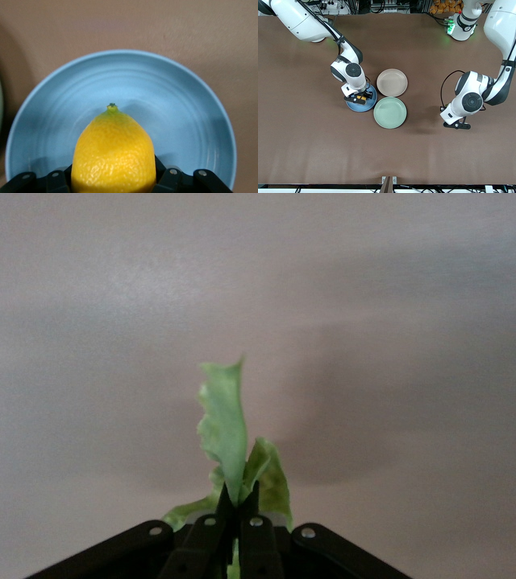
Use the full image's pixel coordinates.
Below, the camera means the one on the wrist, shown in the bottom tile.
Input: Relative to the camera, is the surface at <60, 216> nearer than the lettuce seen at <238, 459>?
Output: No.
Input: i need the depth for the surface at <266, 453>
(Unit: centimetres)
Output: Roughly 14.7 centimetres.
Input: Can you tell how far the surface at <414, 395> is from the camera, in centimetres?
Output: 23.6 centimetres, roughly.
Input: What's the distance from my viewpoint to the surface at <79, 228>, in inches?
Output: 8.7 inches, roughly.
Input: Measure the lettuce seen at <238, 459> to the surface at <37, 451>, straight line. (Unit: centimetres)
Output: About 24.7 centimetres.
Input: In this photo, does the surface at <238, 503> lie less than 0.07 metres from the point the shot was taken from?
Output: No.
